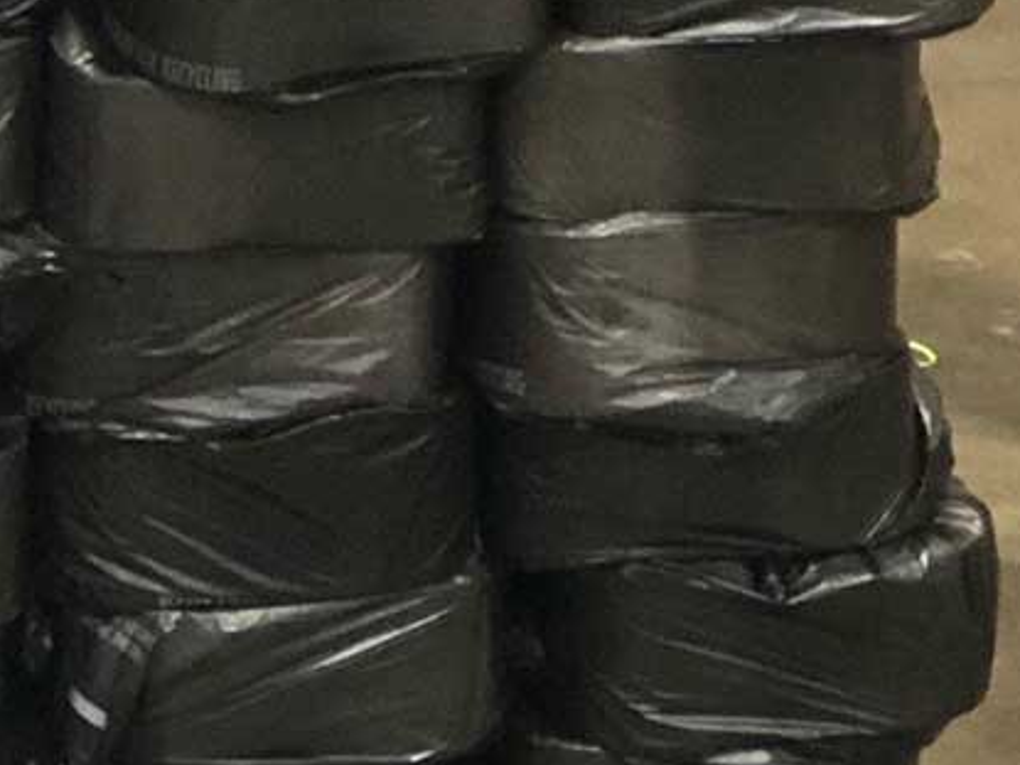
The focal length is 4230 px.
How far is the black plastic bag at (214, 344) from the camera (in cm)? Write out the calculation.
Endpoints: (29, 358), (449, 342)
Physical span ≈ 28.9 cm
Span in pixels = sqrt((449 - 29)^2 + (358 - 342)^2) = 420 px
Depth = focal length * physical span / span in pixels = 4230 * 28.9 / 420 = 291.1 cm
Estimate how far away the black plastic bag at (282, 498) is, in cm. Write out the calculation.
Endpoints: (36, 523), (479, 495)
Physical span ≈ 30.7 cm
Span in pixels = sqrt((479 - 36)^2 + (523 - 495)^2) = 444 px
Depth = focal length * physical span / span in pixels = 4230 * 30.7 / 444 = 292.5 cm
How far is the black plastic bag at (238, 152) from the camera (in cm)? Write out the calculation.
Endpoints: (43, 133), (486, 152)
Physical span ≈ 30.1 cm
Span in pixels = sqrt((486 - 43)^2 + (152 - 133)^2) = 443 px
Depth = focal length * physical span / span in pixels = 4230 * 30.1 / 443 = 287.4 cm
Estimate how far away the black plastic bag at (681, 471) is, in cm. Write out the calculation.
Endpoints: (486, 520), (948, 439)
Physical span ≈ 32.9 cm
Span in pixels = sqrt((948 - 486)^2 + (520 - 439)^2) = 469 px
Depth = focal length * physical span / span in pixels = 4230 * 32.9 / 469 = 296.7 cm
